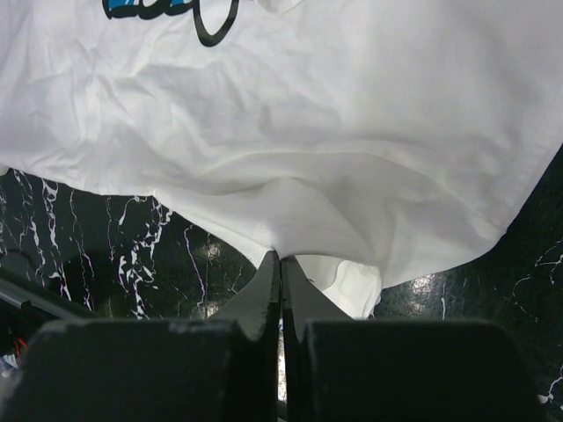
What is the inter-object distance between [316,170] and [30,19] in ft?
0.992

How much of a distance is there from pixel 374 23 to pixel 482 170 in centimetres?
10.2

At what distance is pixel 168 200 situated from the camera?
0.266 metres

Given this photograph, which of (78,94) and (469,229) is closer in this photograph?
(469,229)

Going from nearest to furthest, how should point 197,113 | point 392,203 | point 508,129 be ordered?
point 508,129, point 392,203, point 197,113

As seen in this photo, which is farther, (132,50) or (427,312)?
(132,50)

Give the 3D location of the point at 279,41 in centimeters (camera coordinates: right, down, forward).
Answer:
(-0.4, -11.0, 21.8)

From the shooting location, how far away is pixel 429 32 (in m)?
0.184

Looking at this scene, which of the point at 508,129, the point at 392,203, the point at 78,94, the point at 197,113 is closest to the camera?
the point at 508,129

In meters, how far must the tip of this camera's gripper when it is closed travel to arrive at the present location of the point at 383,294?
0.112

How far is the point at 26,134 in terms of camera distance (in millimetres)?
352

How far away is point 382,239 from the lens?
0.214m

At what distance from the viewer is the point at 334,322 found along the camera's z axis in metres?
0.034

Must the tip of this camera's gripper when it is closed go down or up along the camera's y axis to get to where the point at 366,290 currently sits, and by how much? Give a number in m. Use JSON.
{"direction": "down", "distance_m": 0.029}

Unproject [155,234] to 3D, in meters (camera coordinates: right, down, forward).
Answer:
(-0.116, 0.017, 0.308)

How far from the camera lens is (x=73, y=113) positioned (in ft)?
1.038

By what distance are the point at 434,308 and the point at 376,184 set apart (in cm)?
8.8

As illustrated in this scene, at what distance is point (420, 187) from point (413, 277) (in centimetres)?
5.7

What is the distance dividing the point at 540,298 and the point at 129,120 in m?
0.315

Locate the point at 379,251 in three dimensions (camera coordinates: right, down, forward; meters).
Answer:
(0.059, 0.023, 0.215)

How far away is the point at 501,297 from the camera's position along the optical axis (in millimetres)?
200

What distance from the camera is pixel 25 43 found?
0.318 meters

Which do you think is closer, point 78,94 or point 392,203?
point 392,203

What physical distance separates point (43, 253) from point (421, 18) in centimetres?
43.9

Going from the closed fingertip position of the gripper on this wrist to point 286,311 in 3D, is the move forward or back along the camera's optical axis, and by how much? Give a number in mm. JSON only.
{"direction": "back", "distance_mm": 62}

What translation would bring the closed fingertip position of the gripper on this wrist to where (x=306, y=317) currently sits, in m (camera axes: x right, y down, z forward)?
(0.007, 0.004, -0.070)

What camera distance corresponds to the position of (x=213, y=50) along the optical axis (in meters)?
0.239
